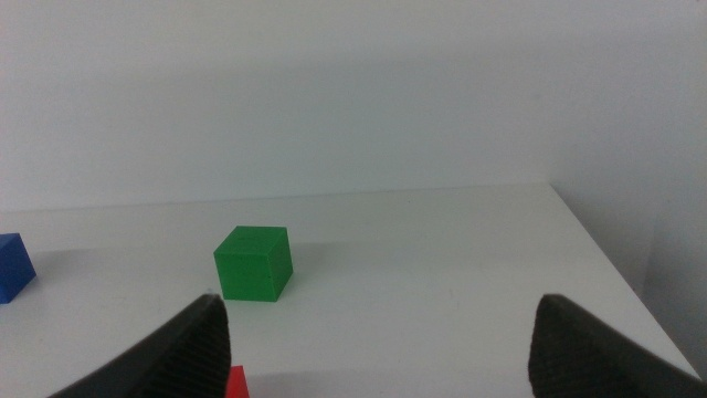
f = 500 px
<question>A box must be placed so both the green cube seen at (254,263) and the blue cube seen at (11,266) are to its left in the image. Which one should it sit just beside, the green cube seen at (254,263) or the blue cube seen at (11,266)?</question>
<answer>the green cube</answer>
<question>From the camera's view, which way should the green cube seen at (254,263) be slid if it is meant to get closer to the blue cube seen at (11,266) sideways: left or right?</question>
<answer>left</answer>
